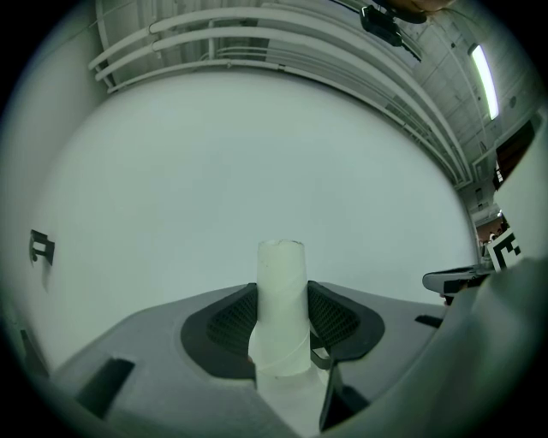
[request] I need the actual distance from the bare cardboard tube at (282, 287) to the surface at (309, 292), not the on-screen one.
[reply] around 24 millimetres
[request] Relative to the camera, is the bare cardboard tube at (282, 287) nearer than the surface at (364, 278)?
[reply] yes
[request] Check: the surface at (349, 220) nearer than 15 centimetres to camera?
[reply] no
